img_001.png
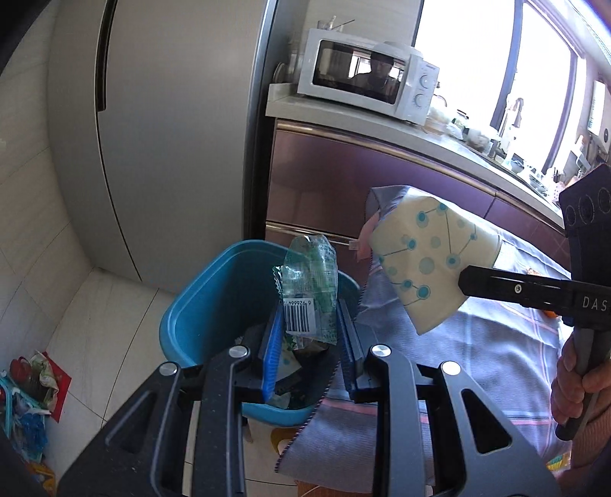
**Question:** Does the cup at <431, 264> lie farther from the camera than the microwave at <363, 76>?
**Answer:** No.

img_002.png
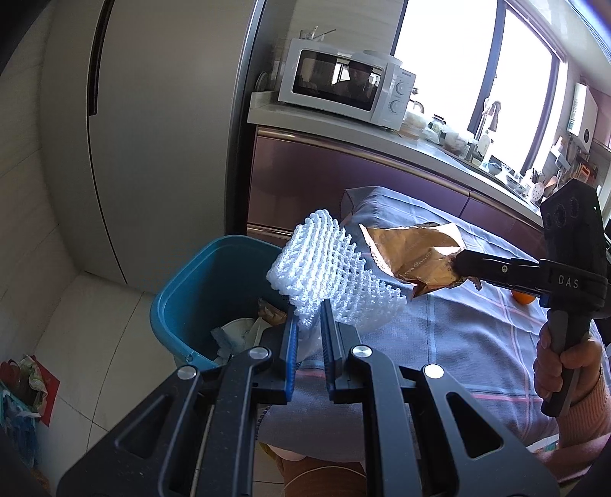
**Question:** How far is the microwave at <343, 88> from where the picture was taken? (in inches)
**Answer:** 25.9 in.

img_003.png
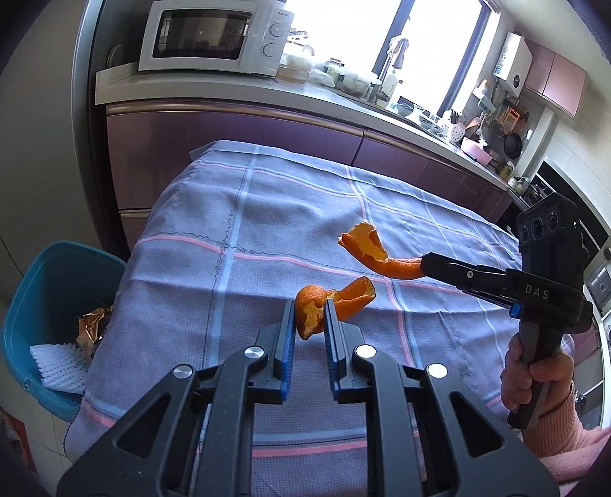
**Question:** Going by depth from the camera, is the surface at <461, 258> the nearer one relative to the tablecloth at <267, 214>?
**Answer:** No.

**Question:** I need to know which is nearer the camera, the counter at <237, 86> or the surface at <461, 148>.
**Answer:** The counter at <237, 86>.

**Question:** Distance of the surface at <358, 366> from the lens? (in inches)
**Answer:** 3.0 in.

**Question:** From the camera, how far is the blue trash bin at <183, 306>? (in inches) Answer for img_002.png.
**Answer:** 10.9 in.

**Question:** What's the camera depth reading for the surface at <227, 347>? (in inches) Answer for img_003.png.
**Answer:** 5.6 in.

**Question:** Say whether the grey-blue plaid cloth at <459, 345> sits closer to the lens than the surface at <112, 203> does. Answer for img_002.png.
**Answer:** Yes.

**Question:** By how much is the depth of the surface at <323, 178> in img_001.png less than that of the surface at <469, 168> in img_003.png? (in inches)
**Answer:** 11.1 in.

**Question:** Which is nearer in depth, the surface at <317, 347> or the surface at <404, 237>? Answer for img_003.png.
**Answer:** The surface at <317, 347>.

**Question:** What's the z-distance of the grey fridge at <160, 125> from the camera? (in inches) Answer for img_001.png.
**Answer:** 17.8 in.

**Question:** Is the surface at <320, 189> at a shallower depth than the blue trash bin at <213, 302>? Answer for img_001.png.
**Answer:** No.

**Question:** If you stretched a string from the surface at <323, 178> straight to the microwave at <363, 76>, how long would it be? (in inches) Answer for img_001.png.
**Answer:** 14.9 in.

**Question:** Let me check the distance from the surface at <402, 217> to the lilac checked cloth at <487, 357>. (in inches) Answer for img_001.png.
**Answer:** 7.0 in.

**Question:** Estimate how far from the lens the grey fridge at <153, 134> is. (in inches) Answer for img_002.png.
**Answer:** 18.5 in.

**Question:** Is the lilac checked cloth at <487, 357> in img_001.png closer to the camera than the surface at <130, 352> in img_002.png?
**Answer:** Yes.

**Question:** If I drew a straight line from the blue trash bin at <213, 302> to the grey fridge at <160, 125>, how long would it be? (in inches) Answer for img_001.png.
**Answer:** 19.0 in.

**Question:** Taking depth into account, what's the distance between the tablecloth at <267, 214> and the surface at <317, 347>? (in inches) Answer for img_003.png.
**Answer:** 5.8 in.

